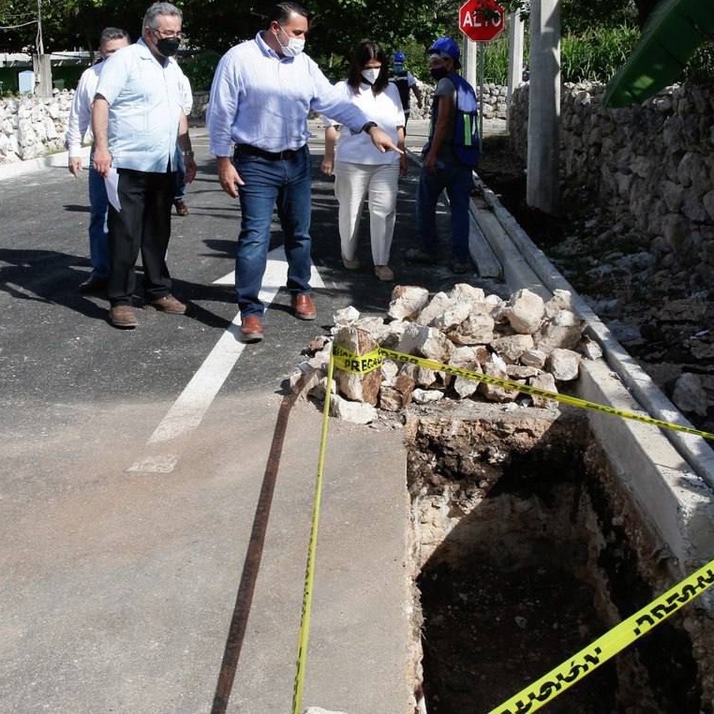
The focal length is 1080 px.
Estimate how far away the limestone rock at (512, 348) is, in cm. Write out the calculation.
Edge pixels: (491, 345), (534, 345)
True size ≈ 24.1 cm
Apparent size = 534 - 491 = 43 px
Distance = focal length × true size / apparent size = 1080 × 24.1 / 43 = 605.3 cm
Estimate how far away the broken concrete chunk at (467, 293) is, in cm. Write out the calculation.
Edge pixels: (450, 292), (485, 296)
True size ≈ 21.6 cm
Apparent size = √((485 - 450)² + (296 - 292)²) = 35 px
Distance = focal length × true size / apparent size = 1080 × 21.6 / 35 = 666.5 cm
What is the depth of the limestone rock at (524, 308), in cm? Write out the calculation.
Edge pixels: (525, 288), (525, 334)
True size ≈ 26.6 cm
Apparent size = 334 - 288 = 46 px
Distance = focal length × true size / apparent size = 1080 × 26.6 / 46 = 624.5 cm
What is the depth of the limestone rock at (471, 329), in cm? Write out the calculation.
Edge pixels: (447, 333), (494, 333)
True size ≈ 26.3 cm
Apparent size = 494 - 447 = 47 px
Distance = focal length × true size / apparent size = 1080 × 26.3 / 47 = 604.3 cm
